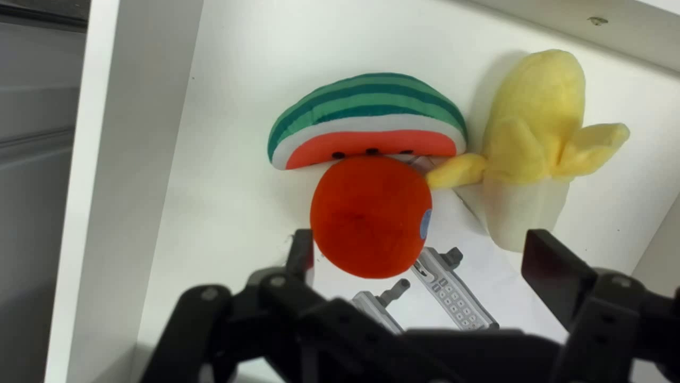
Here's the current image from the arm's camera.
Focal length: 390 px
Q: Jaw opening for the watermelon slice located at (x=379, y=113)?
A: 49 millimetres.
Q: how long the watermelon slice located at (x=379, y=113) in real life
A: 119 millimetres.
Q: Guess how far the watermelon slice located at (x=379, y=113) is from the lens.
A: 231 millimetres.
